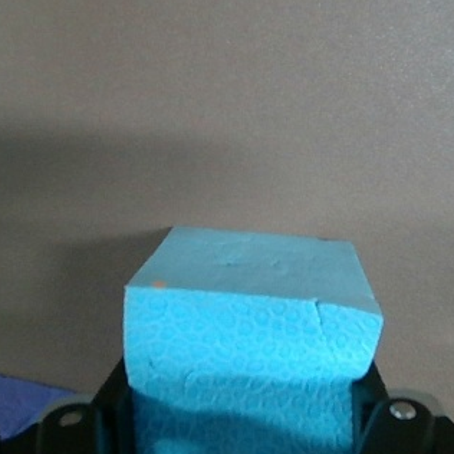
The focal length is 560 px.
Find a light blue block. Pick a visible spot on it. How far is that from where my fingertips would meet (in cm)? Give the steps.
Where the fingertips would meet: at (250, 357), depth ≈ 16.4 cm
Light blue block: at (252, 331), depth ≈ 12.2 cm
Ahead = object depth − fingertip depth = 12.2 − 16.4 = -4.2 cm
Right of the fingertips ≈ 0.3 cm
Down from the fingertips ≈ -2.1 cm
Straight-line distance = √(ahead² + right² + down²) = √((-4.2)² + 0.3² + (-2.1)²) = 4.7 cm
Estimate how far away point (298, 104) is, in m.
0.181
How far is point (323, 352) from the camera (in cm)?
12.2
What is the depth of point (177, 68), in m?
0.180
